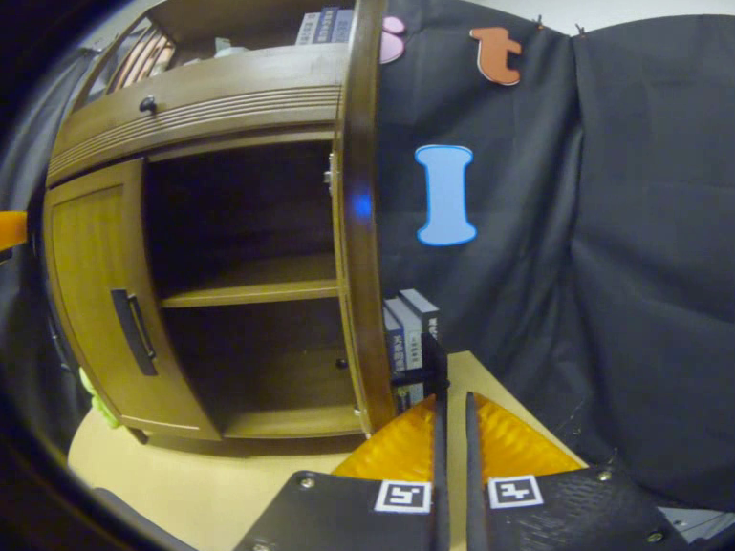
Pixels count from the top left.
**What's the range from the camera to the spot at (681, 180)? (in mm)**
398

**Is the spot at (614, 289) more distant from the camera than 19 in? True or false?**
True

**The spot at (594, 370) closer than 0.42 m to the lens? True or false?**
False

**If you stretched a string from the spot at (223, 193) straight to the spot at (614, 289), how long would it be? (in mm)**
1052

